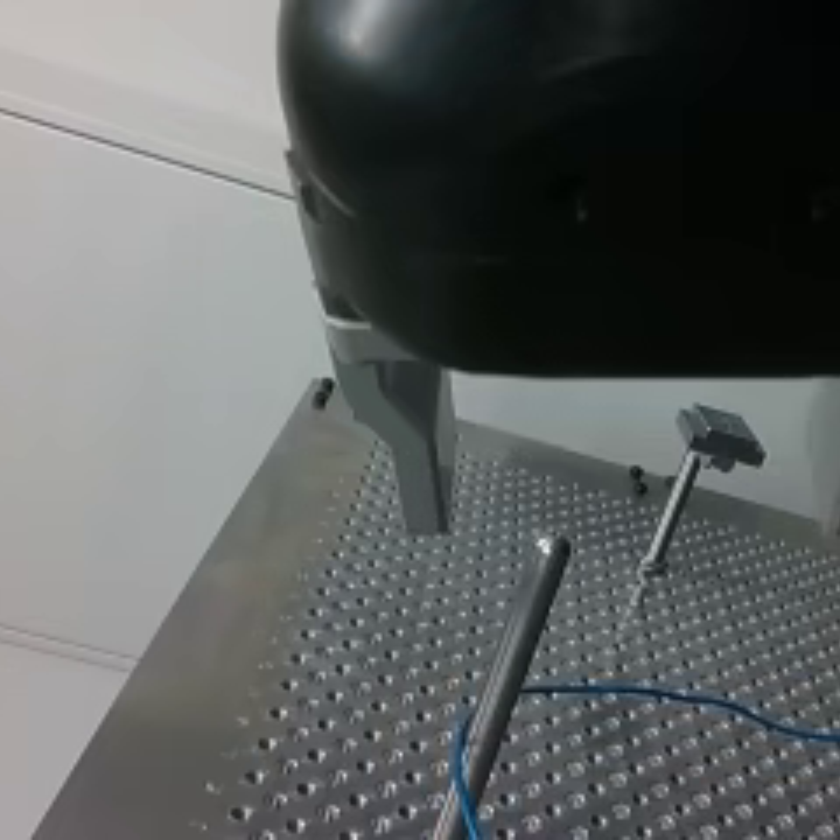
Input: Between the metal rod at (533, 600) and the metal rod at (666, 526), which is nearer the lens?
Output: The metal rod at (533, 600)
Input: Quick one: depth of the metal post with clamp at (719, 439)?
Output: 60 centimetres
